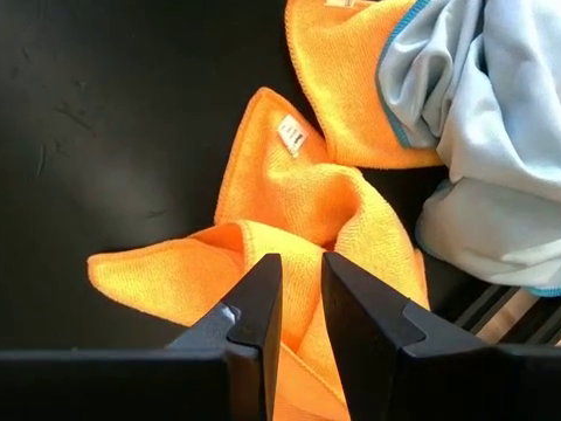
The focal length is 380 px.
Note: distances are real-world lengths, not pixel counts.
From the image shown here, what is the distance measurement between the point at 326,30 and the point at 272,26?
0.037m

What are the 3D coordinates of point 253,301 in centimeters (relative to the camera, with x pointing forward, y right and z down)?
(7.4, -0.5, 1.8)

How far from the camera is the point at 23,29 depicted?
0.777 ft

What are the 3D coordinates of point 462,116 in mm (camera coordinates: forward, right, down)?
(212, 101, -52)

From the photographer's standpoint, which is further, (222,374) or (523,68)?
(523,68)

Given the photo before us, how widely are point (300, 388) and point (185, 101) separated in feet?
0.653

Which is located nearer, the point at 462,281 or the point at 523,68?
the point at 523,68

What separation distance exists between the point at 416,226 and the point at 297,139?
0.358 feet

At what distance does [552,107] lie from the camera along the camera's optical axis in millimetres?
197

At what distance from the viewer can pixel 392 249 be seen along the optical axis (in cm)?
23.0

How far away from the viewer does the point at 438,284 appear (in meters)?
0.289

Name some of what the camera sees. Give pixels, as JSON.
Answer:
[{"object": "orange towel", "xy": [253, 250]}]

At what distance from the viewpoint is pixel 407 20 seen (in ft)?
0.792

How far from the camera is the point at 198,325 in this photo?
2.54 inches

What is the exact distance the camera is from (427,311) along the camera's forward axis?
0.071 meters

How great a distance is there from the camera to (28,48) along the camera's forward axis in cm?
23.8

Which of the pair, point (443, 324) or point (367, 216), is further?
point (367, 216)

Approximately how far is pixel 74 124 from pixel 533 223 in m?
0.286
